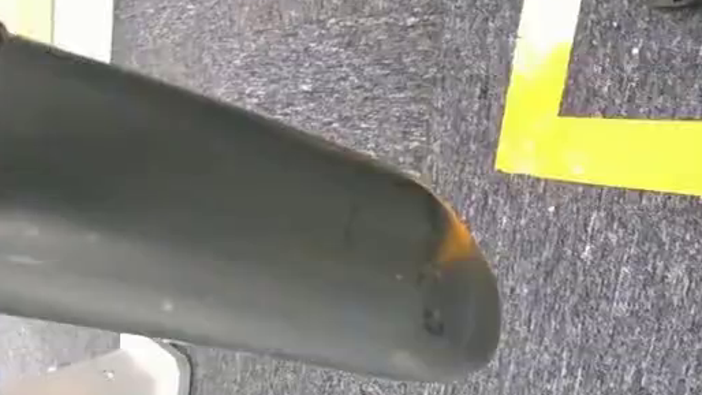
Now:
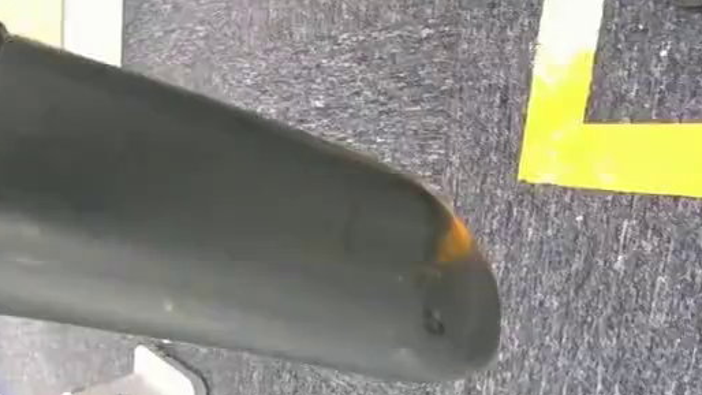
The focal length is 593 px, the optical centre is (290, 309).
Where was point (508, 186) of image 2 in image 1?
[485, 175]
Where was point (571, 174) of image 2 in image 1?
[545, 165]
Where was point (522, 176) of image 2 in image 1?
[498, 166]
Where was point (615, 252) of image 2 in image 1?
[583, 242]
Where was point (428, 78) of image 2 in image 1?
[412, 66]
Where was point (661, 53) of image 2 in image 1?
[633, 51]
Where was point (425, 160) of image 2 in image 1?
[406, 147]
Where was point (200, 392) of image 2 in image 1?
[184, 370]
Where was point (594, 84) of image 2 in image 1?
[570, 78]
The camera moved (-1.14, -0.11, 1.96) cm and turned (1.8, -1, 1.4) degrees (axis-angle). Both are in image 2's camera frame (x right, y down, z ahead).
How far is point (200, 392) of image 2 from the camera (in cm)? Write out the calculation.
Same point in image 1: (184, 370)
Lens distortion: small
Corrected for the turn = (184, 370) rotated by (-1.8, 1, -1.4) degrees = (196, 391)
Disparity in x = 196 - 200 = -4 px, too small to triangulate
Estimated depth ≈ 114.6 cm
